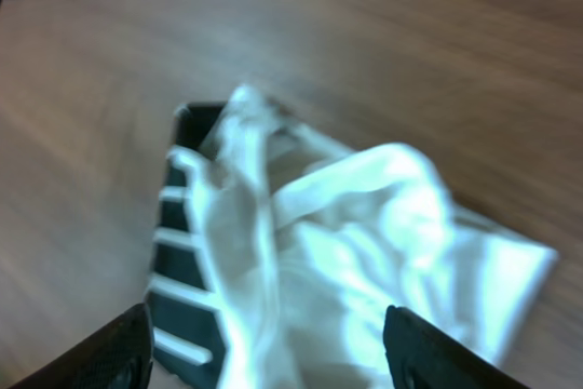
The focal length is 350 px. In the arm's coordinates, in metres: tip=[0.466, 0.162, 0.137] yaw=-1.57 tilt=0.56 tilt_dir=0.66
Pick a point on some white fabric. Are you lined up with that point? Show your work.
White fabric: pixel (334, 236)
Where the gripper would land: (346, 256)
Error right in the picture ≈ -0.007 m
Error up in the picture ≈ 0.011 m
Picture right, in the arm's axes = (cos(yaw), sin(yaw)) = (cos(-1.57), sin(-1.57)) = (0.001, -1.000)
Picture up, in the arm's axes = (-sin(yaw), cos(yaw)) = (1.000, 0.001)
Move = error right × picture right + error up × picture up = -0.007 × (0.001, -1.000) + 0.011 × (1.000, 0.001) = (0.011, 0.007) m
Goal = tip + move = (0.466, 0.162) + (0.011, 0.007) = (0.477, 0.169) m
Length of the move = √(0.011² + 0.007²) = 0.013 m
Lined up (within 0.02 m)? 0.013 < 0.02, so yes
